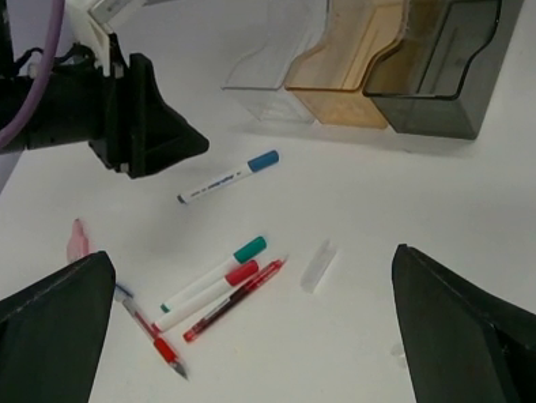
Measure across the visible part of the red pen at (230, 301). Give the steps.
Physical size ≈ 11.7 cm
Endpoints: (185, 339), (284, 258)
Apparent size = √((284 − 185)² + (339 − 258)²) = 128 px
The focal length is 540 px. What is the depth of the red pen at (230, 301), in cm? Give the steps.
Depth = focal length × physical size ÷ apparent size = 540 × 11.7 ÷ 128 = 49.4 cm
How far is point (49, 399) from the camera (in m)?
0.11
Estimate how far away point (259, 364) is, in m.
0.44
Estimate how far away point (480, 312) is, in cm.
9.5
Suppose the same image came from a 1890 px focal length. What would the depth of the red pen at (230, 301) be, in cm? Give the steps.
Depth = focal length × physical size ÷ apparent size = 1890 × 11.7 ÷ 128 = 172.8 cm
